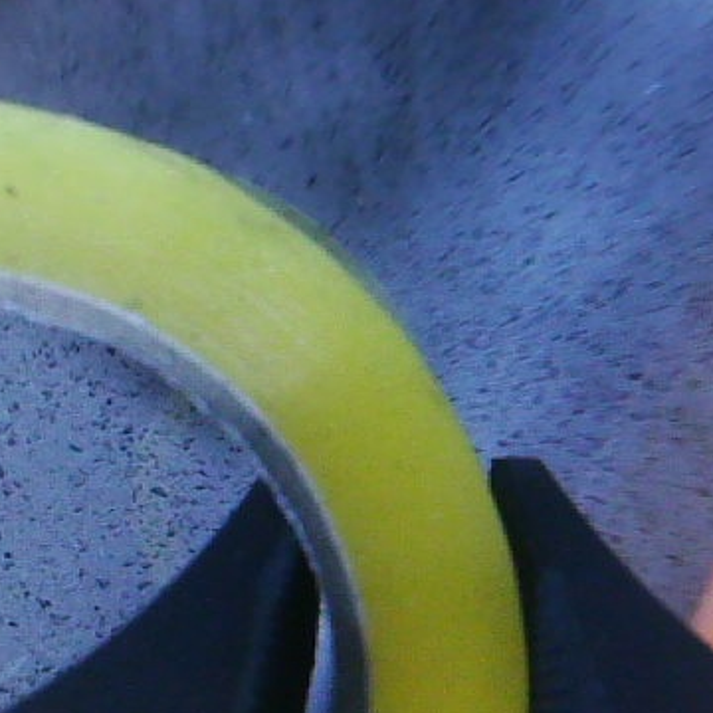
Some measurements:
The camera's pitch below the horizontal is 82°.
